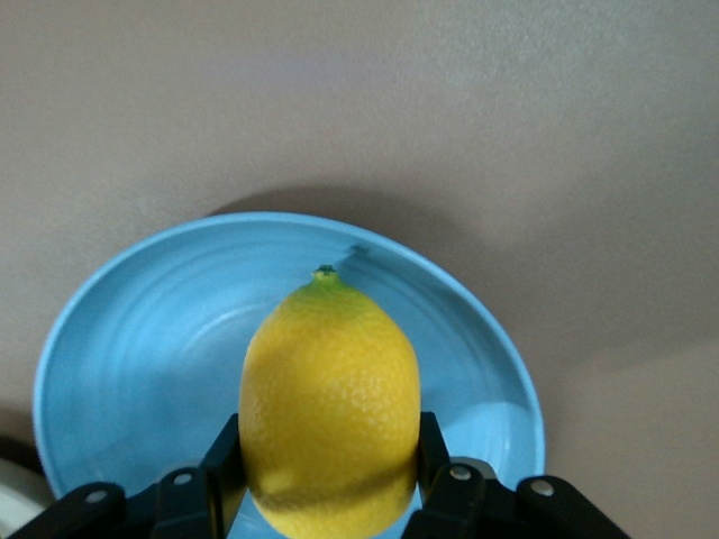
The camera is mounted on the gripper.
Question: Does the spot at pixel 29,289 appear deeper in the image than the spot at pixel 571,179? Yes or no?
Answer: Yes

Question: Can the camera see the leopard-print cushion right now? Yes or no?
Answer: No

